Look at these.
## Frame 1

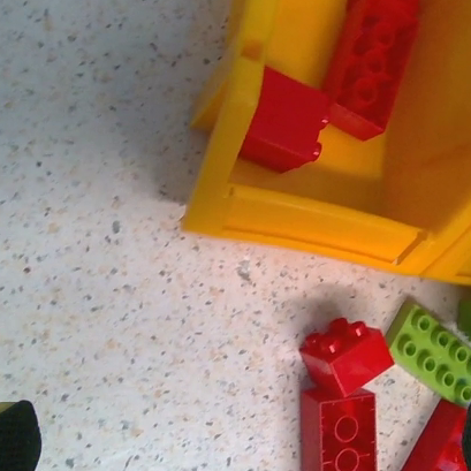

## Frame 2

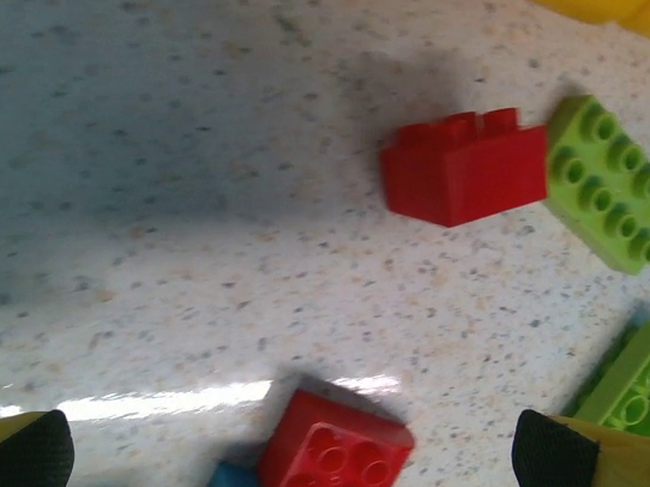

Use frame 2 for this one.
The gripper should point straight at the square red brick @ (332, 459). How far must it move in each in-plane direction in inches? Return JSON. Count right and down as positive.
{"right_in": 0.5, "down_in": 1.6}
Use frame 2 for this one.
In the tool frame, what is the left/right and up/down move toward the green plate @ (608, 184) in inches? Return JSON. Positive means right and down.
{"right_in": 4.1, "down_in": -1.1}
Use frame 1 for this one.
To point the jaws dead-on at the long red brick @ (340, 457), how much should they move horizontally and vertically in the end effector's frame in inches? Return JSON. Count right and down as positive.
{"right_in": 1.7, "down_in": 4.3}
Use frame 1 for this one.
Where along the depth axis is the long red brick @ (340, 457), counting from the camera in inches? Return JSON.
{"estimate_in": 8.5}
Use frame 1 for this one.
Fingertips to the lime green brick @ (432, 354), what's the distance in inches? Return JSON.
{"estimate_in": 7.3}
